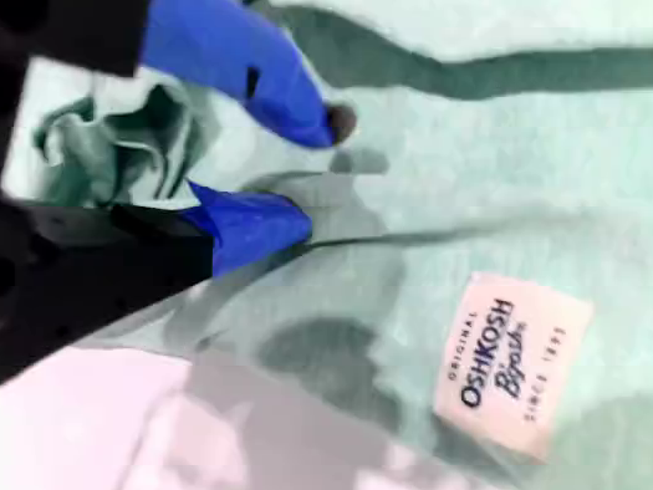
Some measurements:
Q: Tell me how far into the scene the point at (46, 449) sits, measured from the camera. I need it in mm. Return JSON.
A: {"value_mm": 178}
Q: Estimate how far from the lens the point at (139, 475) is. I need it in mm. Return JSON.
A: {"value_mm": 151}
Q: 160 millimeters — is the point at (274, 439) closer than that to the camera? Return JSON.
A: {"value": true}
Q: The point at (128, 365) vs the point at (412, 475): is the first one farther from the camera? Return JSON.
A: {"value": true}
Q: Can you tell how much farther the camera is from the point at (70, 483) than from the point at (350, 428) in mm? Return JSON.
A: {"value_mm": 54}
